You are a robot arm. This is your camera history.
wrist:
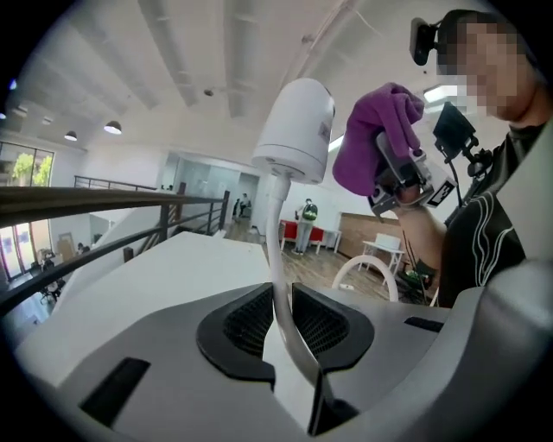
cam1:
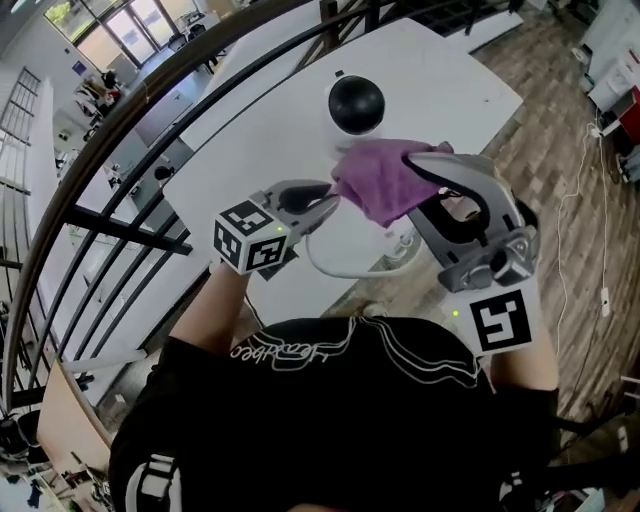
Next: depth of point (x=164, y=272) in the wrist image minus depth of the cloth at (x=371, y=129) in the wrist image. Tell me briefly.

It's 0.27 m deeper.

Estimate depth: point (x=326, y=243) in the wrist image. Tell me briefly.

Roughly 4.82 m.

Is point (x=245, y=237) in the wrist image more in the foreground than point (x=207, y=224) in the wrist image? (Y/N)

N.

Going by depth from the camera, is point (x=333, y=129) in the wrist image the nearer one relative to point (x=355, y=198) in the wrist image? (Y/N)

Y.

